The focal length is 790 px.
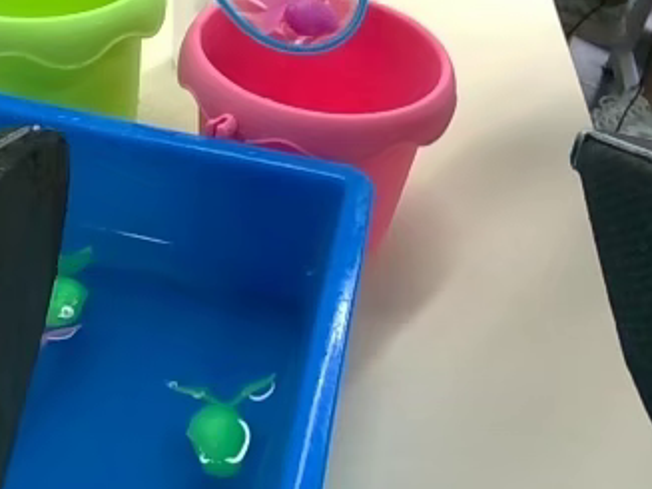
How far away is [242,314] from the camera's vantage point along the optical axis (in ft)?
1.032

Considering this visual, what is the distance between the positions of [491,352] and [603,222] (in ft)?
0.793

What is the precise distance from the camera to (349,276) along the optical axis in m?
0.241

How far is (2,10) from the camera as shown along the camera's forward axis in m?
0.367

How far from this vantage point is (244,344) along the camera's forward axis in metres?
0.302

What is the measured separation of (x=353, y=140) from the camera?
11.48 inches

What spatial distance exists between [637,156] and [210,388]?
0.217 meters

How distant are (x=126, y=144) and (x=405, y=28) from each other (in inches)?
5.37

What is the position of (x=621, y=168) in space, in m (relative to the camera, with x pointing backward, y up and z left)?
(-0.091, 0.009, -0.034)

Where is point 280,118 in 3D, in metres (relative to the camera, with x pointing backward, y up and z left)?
(-0.285, 0.046, 0.017)

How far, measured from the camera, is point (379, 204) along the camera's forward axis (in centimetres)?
32.5

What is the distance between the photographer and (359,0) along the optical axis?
12.92 inches

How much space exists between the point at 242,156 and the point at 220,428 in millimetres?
94

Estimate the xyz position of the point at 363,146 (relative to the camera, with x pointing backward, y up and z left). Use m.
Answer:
(-0.294, 0.037, -0.014)

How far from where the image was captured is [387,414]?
0.295 meters

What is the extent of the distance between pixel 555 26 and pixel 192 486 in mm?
473

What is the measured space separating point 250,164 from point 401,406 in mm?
106

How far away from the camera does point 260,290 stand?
315 millimetres
